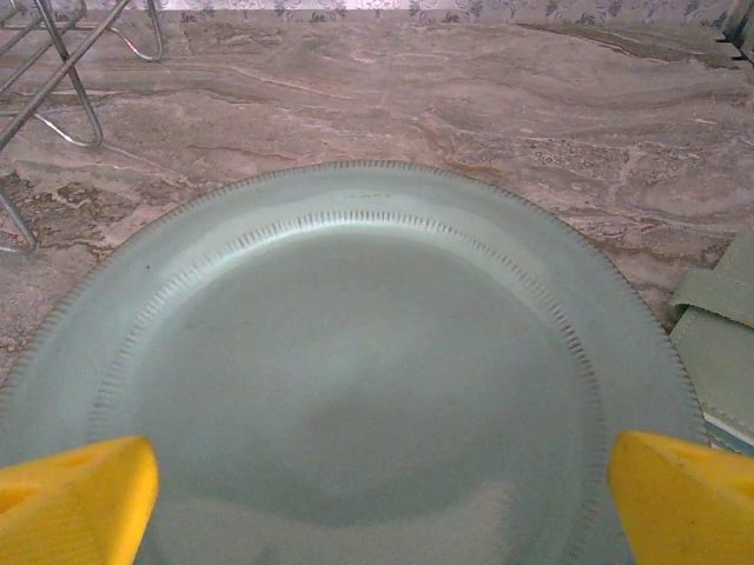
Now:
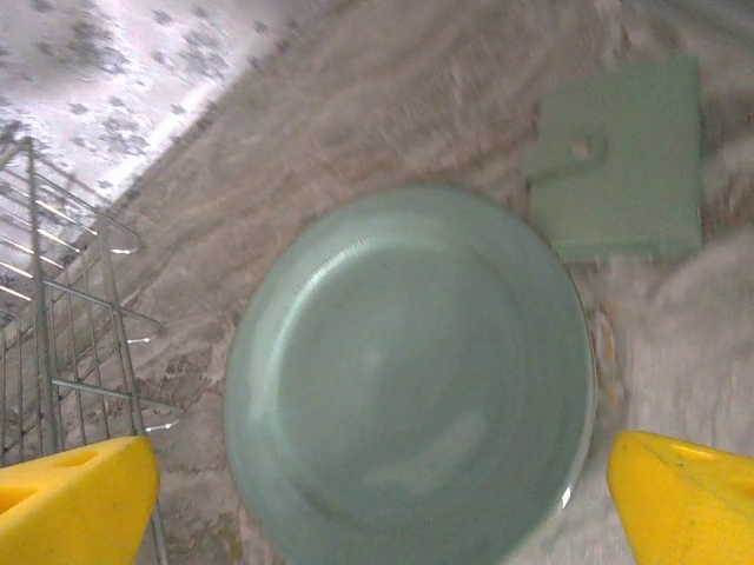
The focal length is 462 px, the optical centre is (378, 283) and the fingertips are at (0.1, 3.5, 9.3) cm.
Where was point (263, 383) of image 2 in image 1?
[169, 286]
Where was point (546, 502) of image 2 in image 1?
out of view
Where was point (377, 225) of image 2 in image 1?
[460, 220]
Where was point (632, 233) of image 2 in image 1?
out of view
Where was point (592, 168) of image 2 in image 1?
out of view
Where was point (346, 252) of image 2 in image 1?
[399, 223]
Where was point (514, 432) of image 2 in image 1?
out of view
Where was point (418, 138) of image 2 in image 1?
[554, 178]
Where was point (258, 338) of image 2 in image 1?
[210, 233]
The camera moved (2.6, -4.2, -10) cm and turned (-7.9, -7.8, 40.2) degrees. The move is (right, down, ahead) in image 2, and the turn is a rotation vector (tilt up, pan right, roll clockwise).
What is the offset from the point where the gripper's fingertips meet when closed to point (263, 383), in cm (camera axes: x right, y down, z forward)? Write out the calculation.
Match in image 1: (169, 286)
Lens distortion: small
With the camera's turn undone = (169, 286) rotated by (7.9, 7.8, -40.2) degrees = (265, 335)
Parallax in y = 335 − 383 = -48 px
Pixels from centre = 335 − 283 = 52 px
Depth = (focal length × move down − pixels from centre × move ahead) / parallax = (462 × (-4.2) − 52 × (-10)) / (-48) = (-1940.4 − (-520)) / (-48) = -1420.4 / (-48) = 29.6 cm
Right of the camera = (x − centre x) × depth / focal length = (263 − 378) × 29.6 / 462 = -7.4 cm
Down from the camera = (y − centre y) × depth / focal length = (383 − 283) × 29.6 / 462 = 6.4 cm
Offset = (right, down, depth) − fingertips = (-7.4, 6.4, 29.6) − (0.1, 3.5, 9.3) = (-7.5, 2.9, 20.3) cm
Would the fingertips close on that exact spot? no
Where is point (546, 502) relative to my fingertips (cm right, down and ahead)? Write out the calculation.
Match in image 1: out of view, so can't triangulate
Depth by eye ≈ 20.2 cm
Right of the camera = (x − centre x) × depth / focal length = (546 − 378) × 20.2 / 462 = 7.3 cm
Down from the camera = (y − centre y) × depth / focal length = (502 − 283) × 20.2 / 462 = 9.6 cm
Offset = (right, down, depth) − fingertips = (7.3, 9.6, 20.2) − (0.1, 3.5, 9.3) = (7.2, 6.1, 10.9) cm
Would the fingertips close on that exact spot? no
